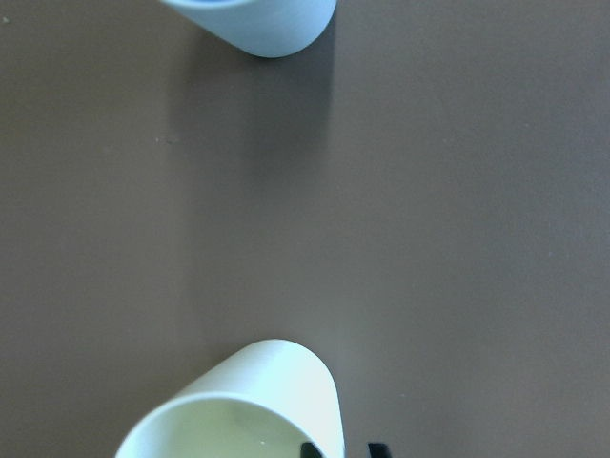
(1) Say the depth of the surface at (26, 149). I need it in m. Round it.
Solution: 0.22 meters
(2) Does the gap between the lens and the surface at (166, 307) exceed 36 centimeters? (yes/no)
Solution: no
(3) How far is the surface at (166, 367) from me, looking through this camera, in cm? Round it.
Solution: 22 centimeters
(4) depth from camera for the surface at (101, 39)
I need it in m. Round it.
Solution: 0.21 meters
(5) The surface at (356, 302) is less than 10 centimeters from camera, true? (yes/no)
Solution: no
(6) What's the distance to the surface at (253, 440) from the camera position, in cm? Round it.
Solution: 21 centimeters
